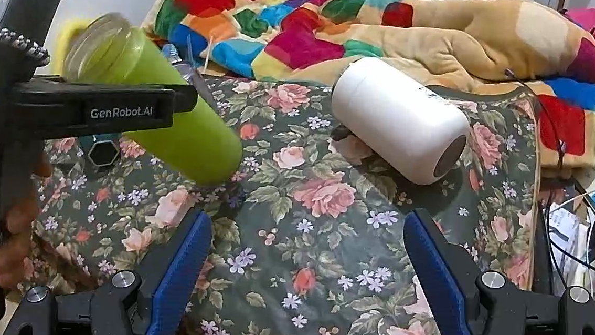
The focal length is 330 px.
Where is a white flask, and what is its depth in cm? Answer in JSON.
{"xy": [399, 124], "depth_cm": 28.0}
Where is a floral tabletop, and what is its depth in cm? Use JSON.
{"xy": [315, 258], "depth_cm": 27.0}
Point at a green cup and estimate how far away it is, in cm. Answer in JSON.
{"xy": [196, 142], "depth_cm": 23.3}
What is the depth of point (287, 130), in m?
0.390
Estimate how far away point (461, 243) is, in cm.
25.8
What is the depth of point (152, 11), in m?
0.912
